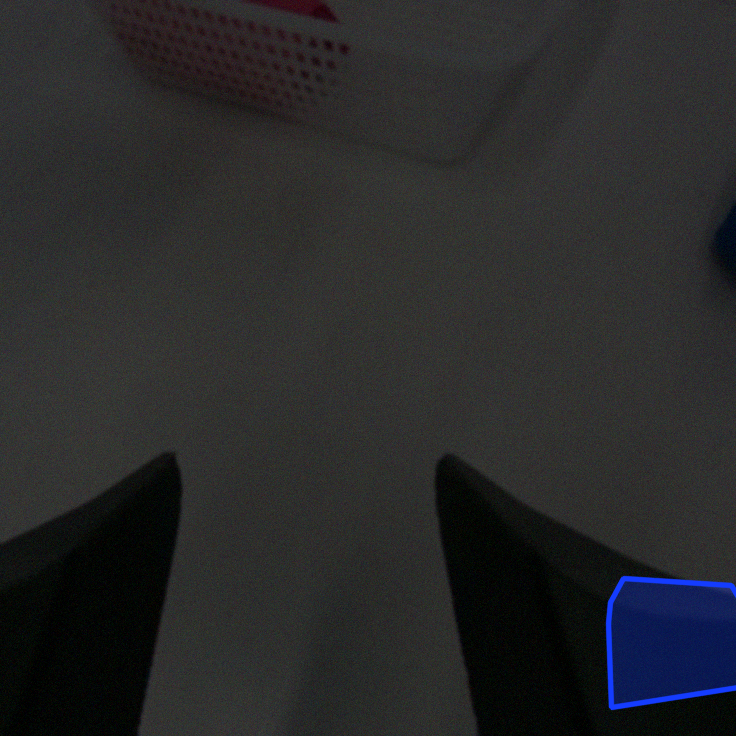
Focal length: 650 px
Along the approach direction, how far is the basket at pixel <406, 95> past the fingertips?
12 in

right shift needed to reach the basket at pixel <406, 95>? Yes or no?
Yes

